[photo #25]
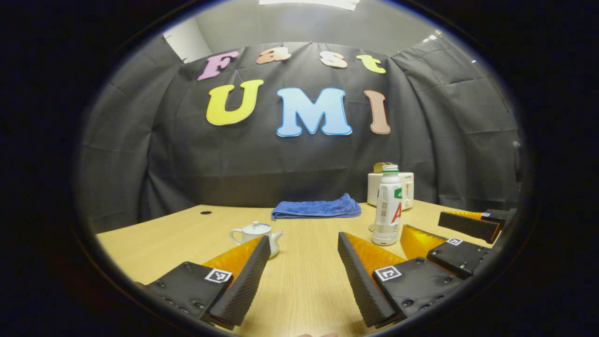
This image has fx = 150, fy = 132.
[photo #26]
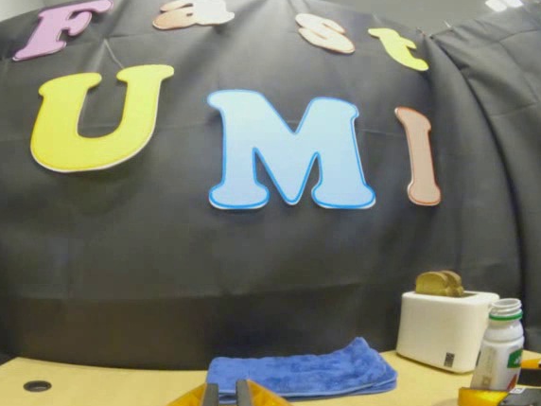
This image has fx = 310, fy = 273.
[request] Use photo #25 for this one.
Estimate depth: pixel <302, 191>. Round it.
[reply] Close to 73 cm.
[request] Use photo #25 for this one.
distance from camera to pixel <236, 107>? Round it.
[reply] 73 cm.
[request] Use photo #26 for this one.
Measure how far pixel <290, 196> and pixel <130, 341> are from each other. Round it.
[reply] ~50 cm
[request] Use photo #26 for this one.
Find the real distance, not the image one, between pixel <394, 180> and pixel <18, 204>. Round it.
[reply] roughly 92 cm
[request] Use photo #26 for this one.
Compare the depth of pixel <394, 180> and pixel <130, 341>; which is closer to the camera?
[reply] Pixel <130, 341> is the nearer one.
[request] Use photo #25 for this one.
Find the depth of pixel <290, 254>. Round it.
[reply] Depth: 30 cm.
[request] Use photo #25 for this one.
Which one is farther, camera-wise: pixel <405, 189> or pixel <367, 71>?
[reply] That's pixel <367, 71>.
